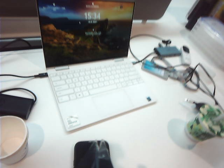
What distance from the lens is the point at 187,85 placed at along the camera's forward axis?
61.2 centimetres

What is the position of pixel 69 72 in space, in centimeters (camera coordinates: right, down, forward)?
(-13.9, -3.5, 49.0)

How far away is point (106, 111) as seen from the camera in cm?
44.4

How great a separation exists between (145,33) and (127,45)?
23.1 cm

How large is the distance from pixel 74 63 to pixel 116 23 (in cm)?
18.8

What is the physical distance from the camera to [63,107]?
41.5cm

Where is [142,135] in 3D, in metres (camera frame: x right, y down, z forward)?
(0.076, 0.140, 0.437)

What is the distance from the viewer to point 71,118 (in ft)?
1.32

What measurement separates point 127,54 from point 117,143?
33.7 cm

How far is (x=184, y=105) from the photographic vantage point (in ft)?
1.80

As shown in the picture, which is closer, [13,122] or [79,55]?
[13,122]

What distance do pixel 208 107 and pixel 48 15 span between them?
19.30 inches

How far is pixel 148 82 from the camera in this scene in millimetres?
570

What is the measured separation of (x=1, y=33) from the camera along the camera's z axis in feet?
1.70

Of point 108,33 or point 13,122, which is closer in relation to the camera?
point 13,122

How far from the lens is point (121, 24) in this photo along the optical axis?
1.743 ft

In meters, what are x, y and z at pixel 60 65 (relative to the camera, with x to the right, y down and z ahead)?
(-0.169, -0.059, 0.496)

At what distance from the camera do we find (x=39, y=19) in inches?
15.94

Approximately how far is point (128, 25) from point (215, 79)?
45.9 centimetres

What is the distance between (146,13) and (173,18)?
285 millimetres

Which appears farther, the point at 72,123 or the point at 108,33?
the point at 108,33

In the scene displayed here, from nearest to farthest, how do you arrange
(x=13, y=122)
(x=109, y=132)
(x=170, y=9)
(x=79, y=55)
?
(x=13, y=122)
(x=109, y=132)
(x=79, y=55)
(x=170, y=9)

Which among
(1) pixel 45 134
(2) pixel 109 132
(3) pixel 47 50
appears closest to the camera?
(1) pixel 45 134
